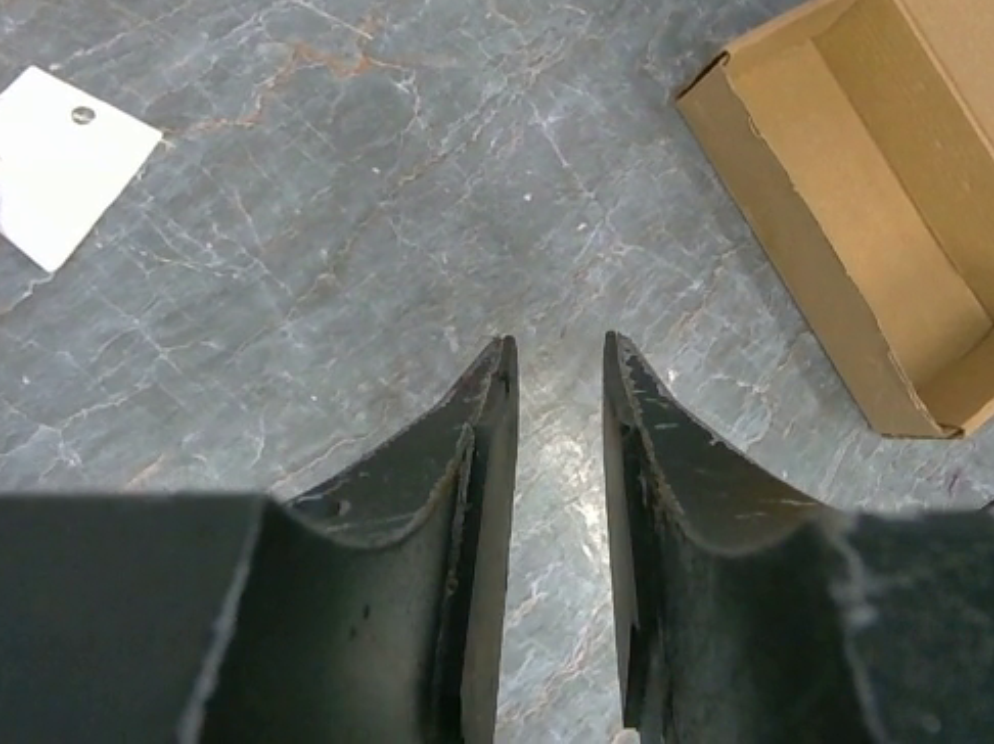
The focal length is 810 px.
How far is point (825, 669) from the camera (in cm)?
3.1
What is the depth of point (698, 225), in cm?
35.9
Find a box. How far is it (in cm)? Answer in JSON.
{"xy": [925, 234], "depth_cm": 39.2}
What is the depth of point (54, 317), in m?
0.28
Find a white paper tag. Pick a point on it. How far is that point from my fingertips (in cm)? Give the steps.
Where the fingertips would meet: pixel (556, 360), depth ≈ 14.9 cm
White paper tag: pixel (46, 162), depth ≈ 28.1 cm
Forward = object depth - fingertip depth = 28.1 - 14.9 = 13.2 cm
Right of the fingertips ≈ -18.3 cm
Down from the fingertips ≈ -5.2 cm
Total distance = √(forward² + right² + down²) = √(13.2² + (-18.3)² + (-5.2)²) = 23.2 cm
